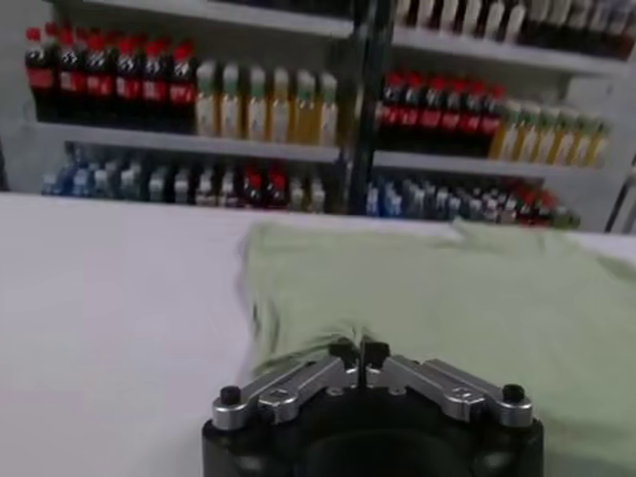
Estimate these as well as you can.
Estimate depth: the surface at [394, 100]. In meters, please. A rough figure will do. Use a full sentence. The surface at [394, 100] appears at a camera distance of 1.3 metres.
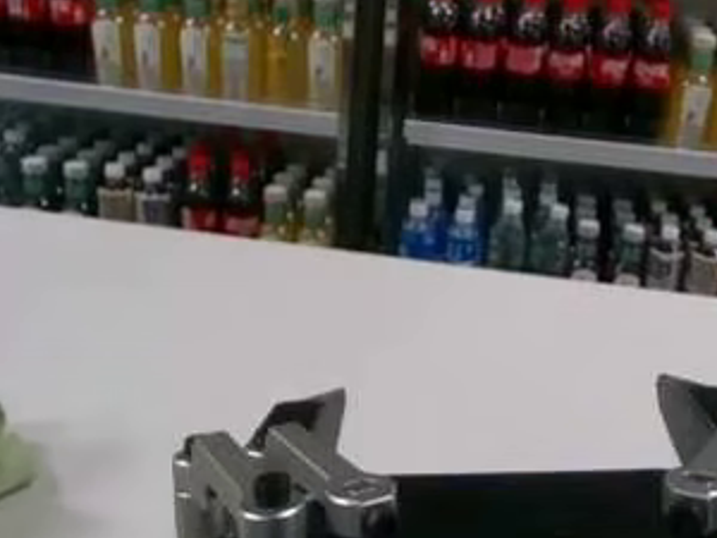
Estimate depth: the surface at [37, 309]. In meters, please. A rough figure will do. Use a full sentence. The surface at [37, 309] appears at a camera distance of 0.5 metres.
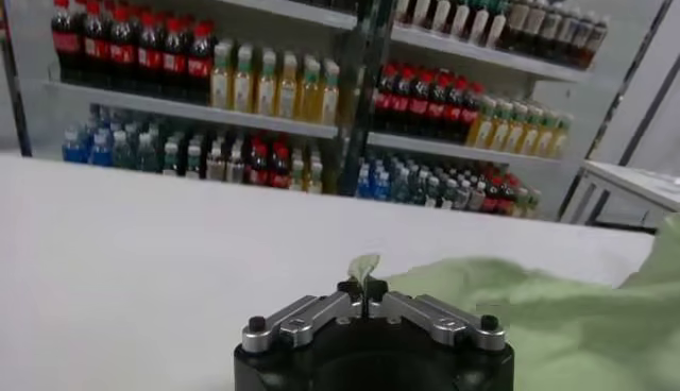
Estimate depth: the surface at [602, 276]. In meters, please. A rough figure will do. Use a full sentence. The surface at [602, 276] appears at a camera distance of 0.5 metres.
